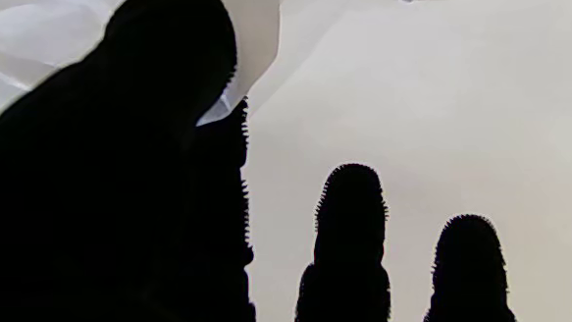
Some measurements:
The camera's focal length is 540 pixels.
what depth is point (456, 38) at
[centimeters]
46.4

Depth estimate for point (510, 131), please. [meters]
0.443

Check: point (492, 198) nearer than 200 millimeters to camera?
no

